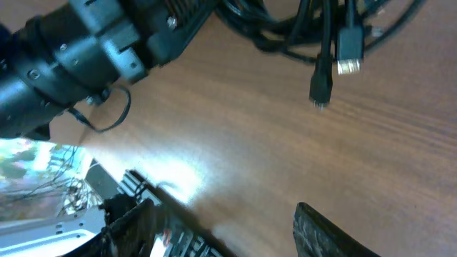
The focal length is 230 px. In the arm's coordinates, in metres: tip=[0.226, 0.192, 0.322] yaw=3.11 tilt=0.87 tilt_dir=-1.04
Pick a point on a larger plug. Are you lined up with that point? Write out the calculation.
Larger plug: at (347, 55)
Where the gripper would land if lowered straight down: (340, 199)
Gap right in the image ≈ 0.049 m
Gap up in the image ≈ 0.096 m
Image right, in the arm's axes = (cos(yaw), sin(yaw)) = (cos(3.11), sin(3.11)) = (-1.000, 0.032)
Image up, in the arm's axes = (-sin(yaw), cos(yaw)) = (-0.032, -1.000)
Move = gap right × image right + gap up × image up = 0.049 × (-1.000, 0.032) + 0.096 × (-0.032, -1.000) = (-0.052, -0.094) m
Goal = tip + move = (0.226, 0.192) + (-0.052, -0.094) = (0.174, 0.098) m
Distance to move = √((-0.052)² + (-0.094)²) = 0.107 m
Lined up (within 0.02 m)? 0.107 ≥ 0.02, so no
